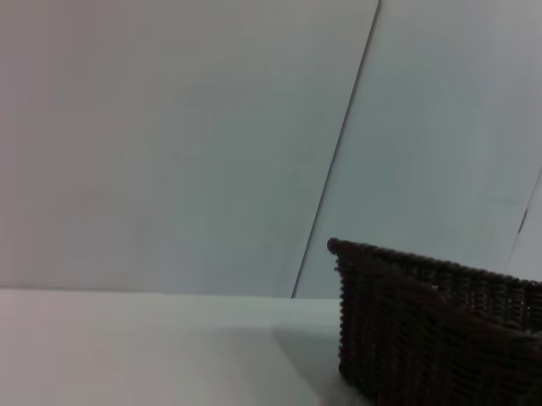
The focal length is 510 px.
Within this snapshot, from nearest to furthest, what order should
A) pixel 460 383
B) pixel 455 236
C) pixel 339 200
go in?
pixel 460 383
pixel 339 200
pixel 455 236

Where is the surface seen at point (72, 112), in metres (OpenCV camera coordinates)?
(-0.151, -0.073, 0.407)

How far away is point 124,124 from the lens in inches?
16.89

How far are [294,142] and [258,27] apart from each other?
116 millimetres

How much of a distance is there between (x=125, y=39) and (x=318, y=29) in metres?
0.173

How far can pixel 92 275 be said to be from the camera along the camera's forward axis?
46.2 cm

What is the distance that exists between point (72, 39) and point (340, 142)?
27.5 centimetres

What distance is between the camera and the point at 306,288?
0.594 meters

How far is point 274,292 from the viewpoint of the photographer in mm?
576

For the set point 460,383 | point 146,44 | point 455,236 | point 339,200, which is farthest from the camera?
point 455,236

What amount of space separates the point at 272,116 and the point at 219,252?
145 millimetres

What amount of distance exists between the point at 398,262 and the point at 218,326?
17.4 cm

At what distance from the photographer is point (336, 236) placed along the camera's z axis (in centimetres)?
58.3

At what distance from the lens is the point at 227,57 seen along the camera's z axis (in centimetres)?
44.9

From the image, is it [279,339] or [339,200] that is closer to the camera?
[279,339]

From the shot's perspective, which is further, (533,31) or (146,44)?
(533,31)

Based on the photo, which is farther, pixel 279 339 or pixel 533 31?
pixel 533 31

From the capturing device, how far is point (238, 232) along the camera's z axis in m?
0.519

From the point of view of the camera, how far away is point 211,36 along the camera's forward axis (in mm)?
435

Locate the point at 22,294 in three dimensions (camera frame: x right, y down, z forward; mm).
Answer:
(-200, 74, 429)

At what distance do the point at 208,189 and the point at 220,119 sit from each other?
6.6cm

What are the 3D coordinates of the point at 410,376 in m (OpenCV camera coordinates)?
(0.098, 0.116, 0.351)

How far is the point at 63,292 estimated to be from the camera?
453 mm
